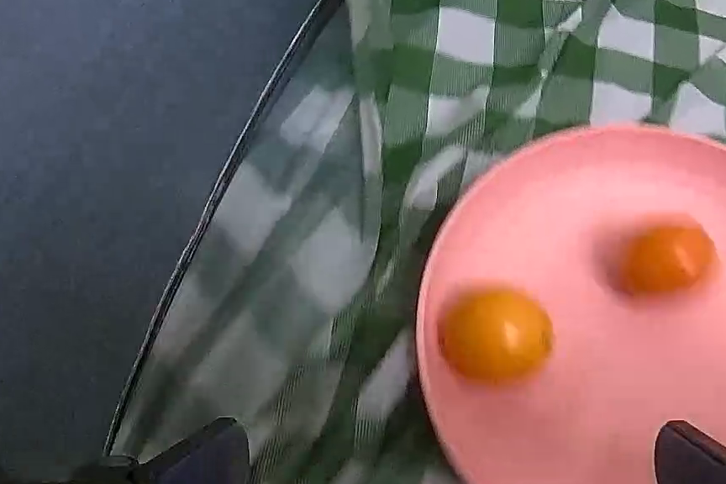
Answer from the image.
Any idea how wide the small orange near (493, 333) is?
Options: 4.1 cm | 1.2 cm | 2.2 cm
4.1 cm
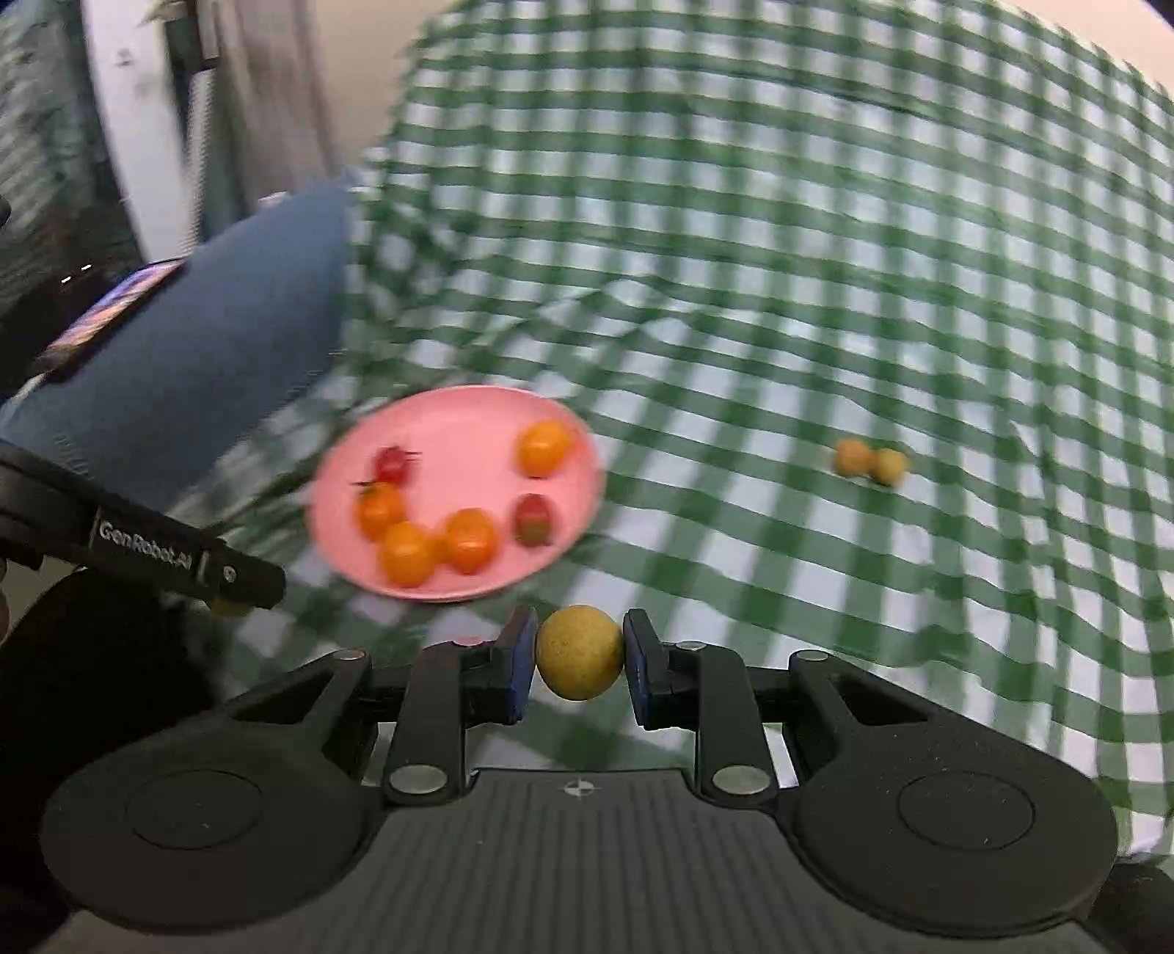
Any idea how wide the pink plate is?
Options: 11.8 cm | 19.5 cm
19.5 cm
